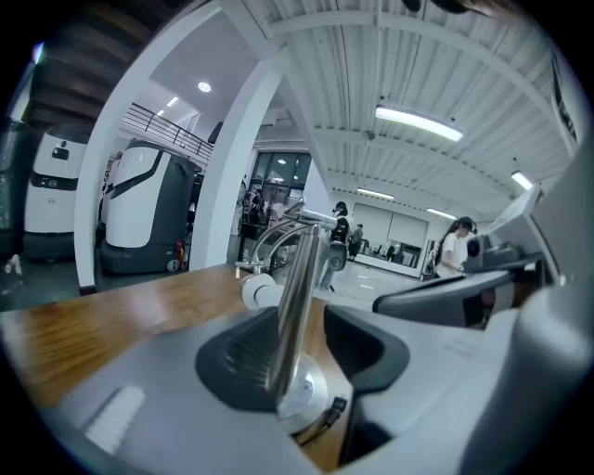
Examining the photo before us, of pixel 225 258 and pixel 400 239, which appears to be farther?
pixel 400 239

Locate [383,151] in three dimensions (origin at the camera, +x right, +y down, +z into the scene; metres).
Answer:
(1.631, -1.683, 2.225)

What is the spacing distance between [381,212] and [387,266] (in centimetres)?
191.6

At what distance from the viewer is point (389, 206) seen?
4.384 m

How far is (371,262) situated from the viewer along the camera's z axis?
4.598 m

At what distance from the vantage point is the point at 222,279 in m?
0.405

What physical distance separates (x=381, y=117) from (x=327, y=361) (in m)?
2.215

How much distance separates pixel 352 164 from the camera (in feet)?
9.965

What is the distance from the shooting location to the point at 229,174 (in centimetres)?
91.1

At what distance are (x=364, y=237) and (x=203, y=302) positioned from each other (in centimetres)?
506.3

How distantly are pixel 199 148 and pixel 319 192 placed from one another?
16.122 feet

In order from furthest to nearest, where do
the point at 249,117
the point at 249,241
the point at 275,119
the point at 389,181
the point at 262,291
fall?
the point at 275,119, the point at 389,181, the point at 249,241, the point at 249,117, the point at 262,291

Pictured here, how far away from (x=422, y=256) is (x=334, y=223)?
5.975 m

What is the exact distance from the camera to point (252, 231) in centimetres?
140.3

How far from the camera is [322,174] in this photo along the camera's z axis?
3.516m

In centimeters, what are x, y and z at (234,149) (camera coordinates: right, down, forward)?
(-47.6, -64.6, 86.9)

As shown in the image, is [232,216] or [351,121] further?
[351,121]

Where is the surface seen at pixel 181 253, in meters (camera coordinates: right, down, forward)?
(-1.050, 0.139, 1.026)

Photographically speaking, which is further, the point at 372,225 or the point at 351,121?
the point at 372,225

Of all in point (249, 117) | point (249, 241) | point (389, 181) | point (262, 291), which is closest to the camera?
point (262, 291)

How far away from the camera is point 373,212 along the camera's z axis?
14.980 feet

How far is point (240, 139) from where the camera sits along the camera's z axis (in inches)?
34.73

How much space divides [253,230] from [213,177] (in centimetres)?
65.2
